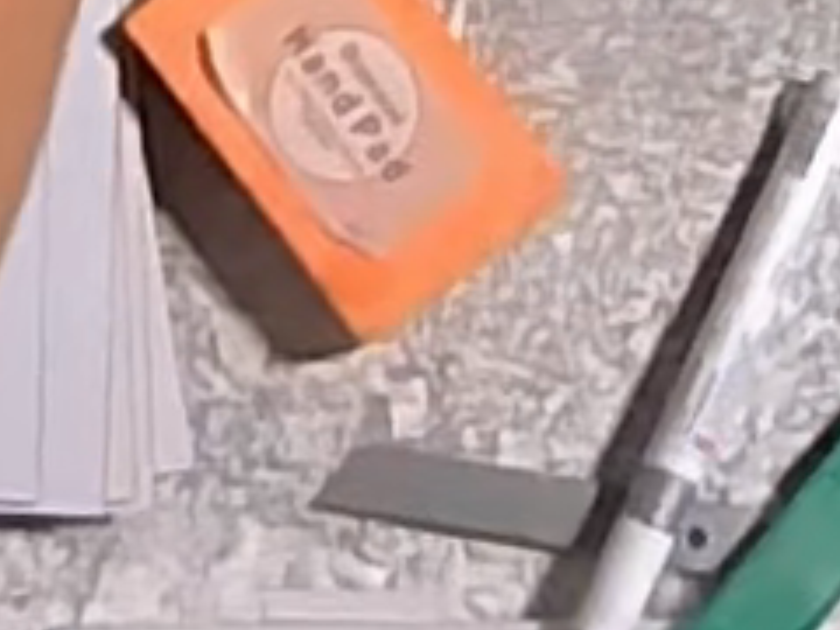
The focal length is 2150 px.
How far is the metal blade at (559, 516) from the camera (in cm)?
53.0
